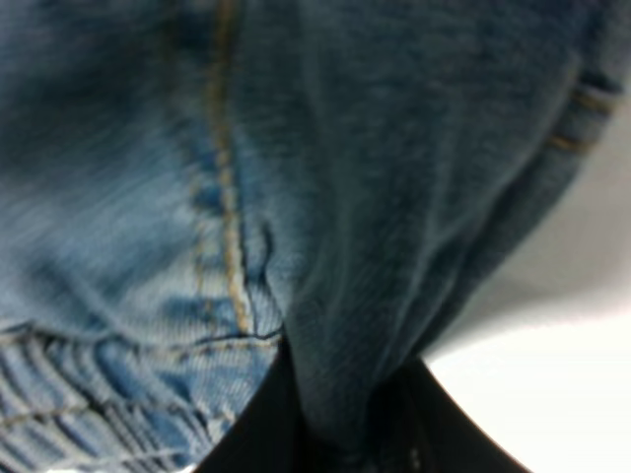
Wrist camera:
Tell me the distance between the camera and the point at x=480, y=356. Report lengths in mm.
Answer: 130 mm from the camera.
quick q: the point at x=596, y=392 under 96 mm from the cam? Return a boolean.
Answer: false
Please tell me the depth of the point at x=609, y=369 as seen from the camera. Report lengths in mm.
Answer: Maybe 124 mm.
